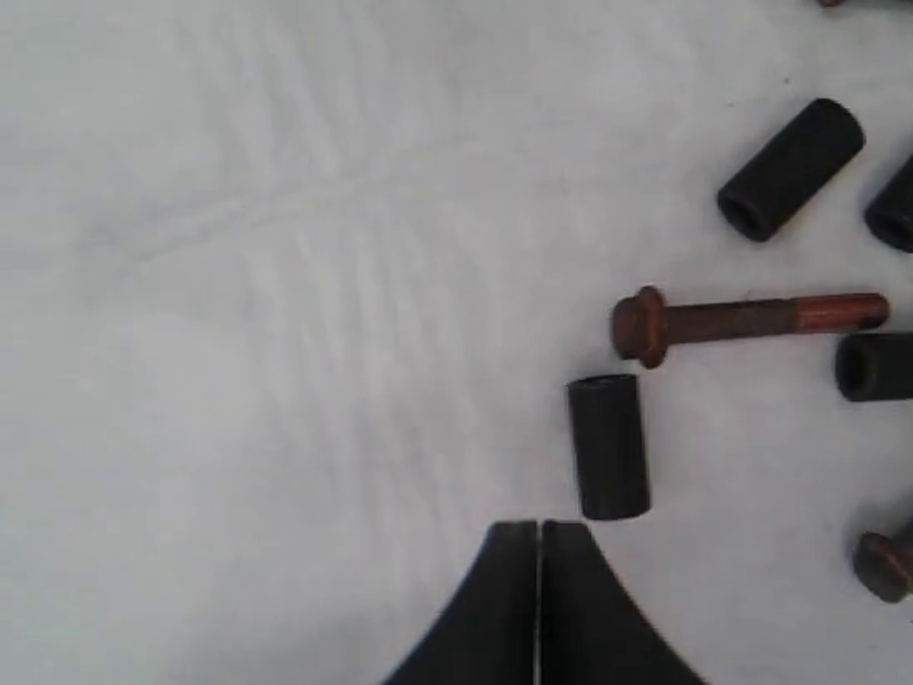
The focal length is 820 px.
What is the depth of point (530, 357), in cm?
20.1
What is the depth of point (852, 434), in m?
0.218
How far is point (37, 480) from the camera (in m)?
0.182
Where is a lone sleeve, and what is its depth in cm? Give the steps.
Pixel: (608, 445)
Endpoints: (602, 375), (616, 519)
Span in the image = √((616 − 602)² + (519 − 375)²) = 145 px
True span ≈ 3.4 cm
Distance from the camera = focal length × true span / span in the image = 820 × 3.4 / 145 = 19.2 cm
